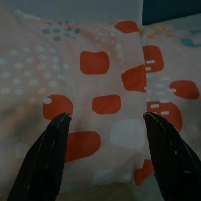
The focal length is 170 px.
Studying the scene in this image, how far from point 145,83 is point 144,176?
0.16 metres

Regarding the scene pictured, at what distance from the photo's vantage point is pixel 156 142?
0.313 feet

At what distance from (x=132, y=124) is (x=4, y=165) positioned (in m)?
0.19

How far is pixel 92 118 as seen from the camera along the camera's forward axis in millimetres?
258

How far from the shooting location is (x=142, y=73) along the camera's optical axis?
0.29m

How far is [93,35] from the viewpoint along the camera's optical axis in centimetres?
34.5

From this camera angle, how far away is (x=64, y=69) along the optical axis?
0.29 metres

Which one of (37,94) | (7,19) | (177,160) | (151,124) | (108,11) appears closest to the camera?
(177,160)

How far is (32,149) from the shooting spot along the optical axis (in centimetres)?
7.7

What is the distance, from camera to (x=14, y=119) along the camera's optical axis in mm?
242

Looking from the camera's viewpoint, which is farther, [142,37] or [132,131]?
[142,37]

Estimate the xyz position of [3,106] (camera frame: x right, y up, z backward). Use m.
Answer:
(-0.140, -0.009, -0.242)

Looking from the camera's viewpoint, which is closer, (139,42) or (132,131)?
(132,131)

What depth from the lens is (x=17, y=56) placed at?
27.8cm

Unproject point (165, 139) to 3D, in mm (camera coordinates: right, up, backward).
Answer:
(32, -19, -85)

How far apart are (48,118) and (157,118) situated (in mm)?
188

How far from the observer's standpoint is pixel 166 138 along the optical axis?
8.3 centimetres

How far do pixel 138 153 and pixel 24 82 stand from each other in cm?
21.1

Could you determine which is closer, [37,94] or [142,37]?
[37,94]

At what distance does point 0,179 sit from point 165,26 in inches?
17.61

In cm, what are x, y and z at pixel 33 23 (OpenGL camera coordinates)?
(-13.6, 15.7, -34.0)

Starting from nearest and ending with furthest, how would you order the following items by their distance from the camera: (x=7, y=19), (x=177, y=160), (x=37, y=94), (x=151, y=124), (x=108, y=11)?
(x=177, y=160) < (x=151, y=124) < (x=37, y=94) < (x=7, y=19) < (x=108, y=11)

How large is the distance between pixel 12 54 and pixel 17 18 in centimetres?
9.9
